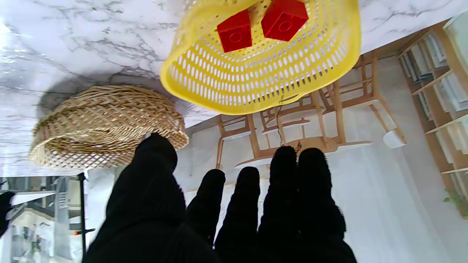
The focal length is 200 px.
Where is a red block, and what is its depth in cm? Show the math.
Position in the image: (285, 18)
Endpoints: (264, 15), (304, 23)
Size in pixels = sqrt((304 - 264)^2 + (23 - 15)^2) = 41 px
Physical size ≈ 4.0 cm
Distance = focal length * physical size / size in pixels = 200 * 4.0 / 41 = 19.5 cm
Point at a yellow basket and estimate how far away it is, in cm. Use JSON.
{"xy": [249, 79], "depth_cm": 27.2}
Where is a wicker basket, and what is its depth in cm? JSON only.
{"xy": [96, 135], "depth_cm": 42.9}
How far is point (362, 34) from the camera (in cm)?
26.2
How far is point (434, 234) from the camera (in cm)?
46.8
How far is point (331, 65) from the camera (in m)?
0.22
